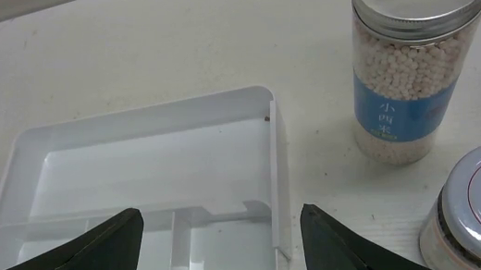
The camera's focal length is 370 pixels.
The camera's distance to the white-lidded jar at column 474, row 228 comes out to 6 in.
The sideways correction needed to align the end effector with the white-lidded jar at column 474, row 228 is 4 in right.
